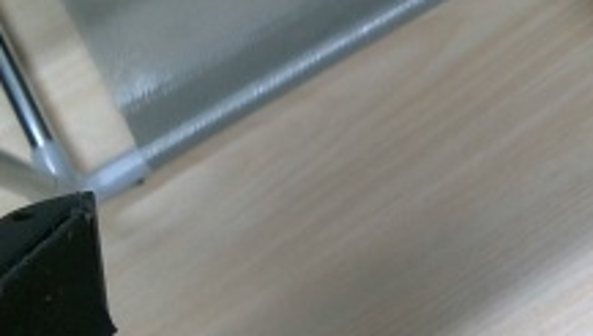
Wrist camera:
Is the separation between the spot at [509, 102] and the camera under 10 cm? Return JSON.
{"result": false}

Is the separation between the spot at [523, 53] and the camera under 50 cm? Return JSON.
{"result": true}

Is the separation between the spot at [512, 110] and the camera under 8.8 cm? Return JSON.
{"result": false}

